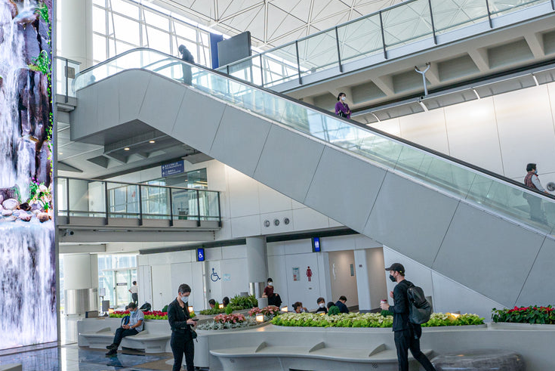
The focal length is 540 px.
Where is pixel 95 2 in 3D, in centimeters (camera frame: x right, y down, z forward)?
(-1005, -1008, 2874)

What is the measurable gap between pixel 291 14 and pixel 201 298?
18823 millimetres

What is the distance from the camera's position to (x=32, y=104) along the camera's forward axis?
17.2 metres

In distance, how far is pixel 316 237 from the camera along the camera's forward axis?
22798 millimetres

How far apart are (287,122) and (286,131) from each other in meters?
0.26

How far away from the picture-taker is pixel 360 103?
63.0 ft

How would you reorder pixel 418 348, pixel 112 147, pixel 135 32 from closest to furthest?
pixel 418 348
pixel 112 147
pixel 135 32

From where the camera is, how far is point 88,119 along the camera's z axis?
776 inches

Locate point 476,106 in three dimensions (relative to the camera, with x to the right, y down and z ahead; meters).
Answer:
(6.33, -2.56, 18.72)

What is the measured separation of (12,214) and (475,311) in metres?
13.7

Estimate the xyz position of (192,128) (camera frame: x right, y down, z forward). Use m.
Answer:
(-2.52, -1.65, 15.56)

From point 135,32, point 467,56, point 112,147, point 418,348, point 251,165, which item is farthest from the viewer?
point 135,32

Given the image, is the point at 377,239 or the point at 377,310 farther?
the point at 377,310

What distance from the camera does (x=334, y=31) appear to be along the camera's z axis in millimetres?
17425

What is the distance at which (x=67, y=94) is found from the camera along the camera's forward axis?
66.7ft

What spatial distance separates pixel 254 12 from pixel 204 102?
19571 millimetres

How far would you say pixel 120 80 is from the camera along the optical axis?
729 inches

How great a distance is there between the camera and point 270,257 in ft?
79.1

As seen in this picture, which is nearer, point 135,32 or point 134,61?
point 134,61

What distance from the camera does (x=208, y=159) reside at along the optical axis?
2442 cm

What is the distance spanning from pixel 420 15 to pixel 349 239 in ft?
31.4

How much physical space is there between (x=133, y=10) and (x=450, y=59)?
19879 millimetres

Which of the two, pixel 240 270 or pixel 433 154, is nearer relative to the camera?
pixel 433 154
